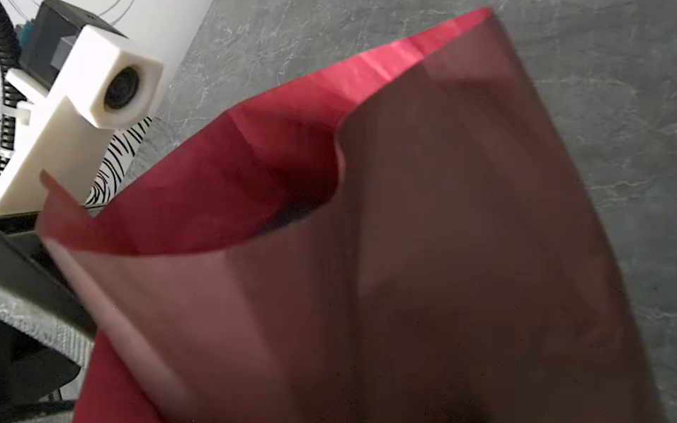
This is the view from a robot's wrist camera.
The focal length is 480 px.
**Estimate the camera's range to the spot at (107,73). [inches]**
6.4 inches

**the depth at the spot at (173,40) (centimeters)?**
68.8 centimeters

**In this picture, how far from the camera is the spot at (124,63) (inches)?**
6.6 inches

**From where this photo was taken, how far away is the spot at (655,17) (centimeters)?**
27.2 centimeters

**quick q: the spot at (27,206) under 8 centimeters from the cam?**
nope

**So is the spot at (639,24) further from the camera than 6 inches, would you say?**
yep

